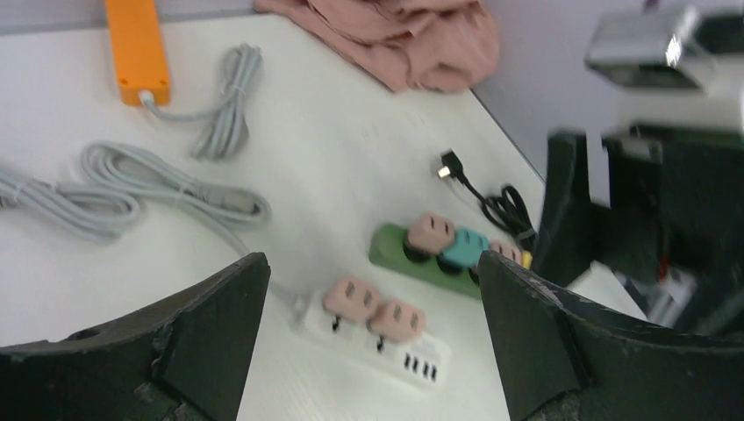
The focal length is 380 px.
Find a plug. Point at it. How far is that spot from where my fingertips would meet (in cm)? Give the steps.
Where the fingertips would meet: pixel (372, 259), depth ≈ 14.9 cm
Plug: pixel (352, 297), depth ≈ 33.5 cm
Ahead = object depth - fingertip depth = 33.5 - 14.9 = 18.6 cm
Right of the fingertips ≈ -2.1 cm
Down from the fingertips ≈ 5.7 cm
Straight-line distance = √(ahead² + right² + down²) = √(18.6² + (-2.1)² + 5.7²) = 19.6 cm
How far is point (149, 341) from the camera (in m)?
0.072
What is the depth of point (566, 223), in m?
0.224
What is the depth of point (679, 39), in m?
0.150
